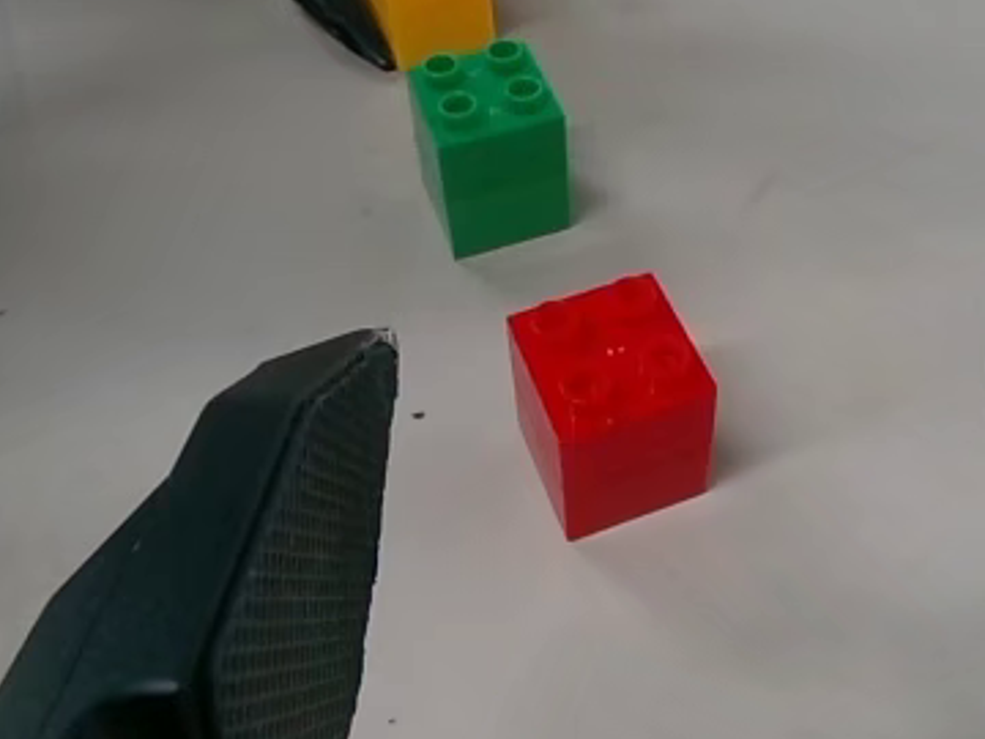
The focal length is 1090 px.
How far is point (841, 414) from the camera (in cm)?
22.7
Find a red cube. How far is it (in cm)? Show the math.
Position in the image: (616, 390)
Edges: (578, 296), (656, 510)
Size in the image = √((656 - 578)² + (510 - 296)²) = 228 px
Physical size ≈ 4.4 cm
Distance from the camera = focal length × physical size / size in the image = 1090 × 4.4 / 228 = 21.0 cm
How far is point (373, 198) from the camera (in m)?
0.282
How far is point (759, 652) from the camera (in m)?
0.193
